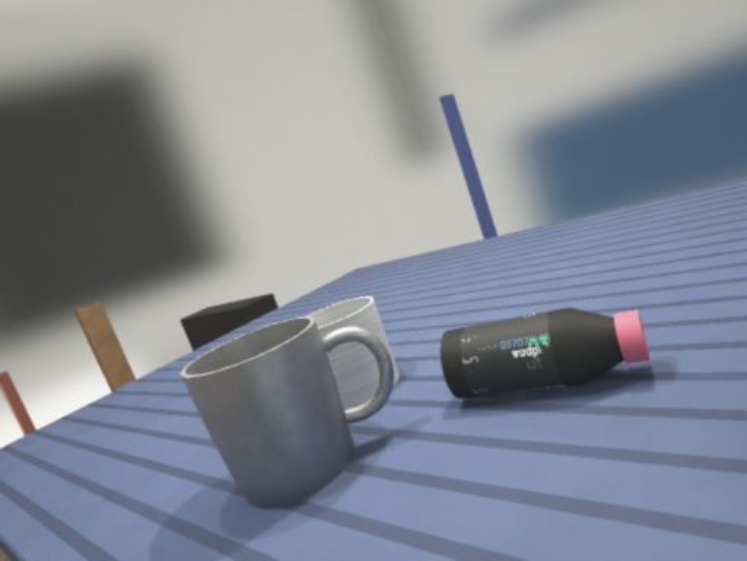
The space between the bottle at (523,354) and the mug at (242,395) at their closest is 32 mm.
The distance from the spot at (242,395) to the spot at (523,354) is 170 mm.
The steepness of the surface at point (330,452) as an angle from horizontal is 85°.
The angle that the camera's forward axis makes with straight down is 81°.
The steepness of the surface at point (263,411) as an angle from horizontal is 87°.
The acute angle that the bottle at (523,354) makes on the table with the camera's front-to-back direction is 61°.
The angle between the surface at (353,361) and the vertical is 1°.
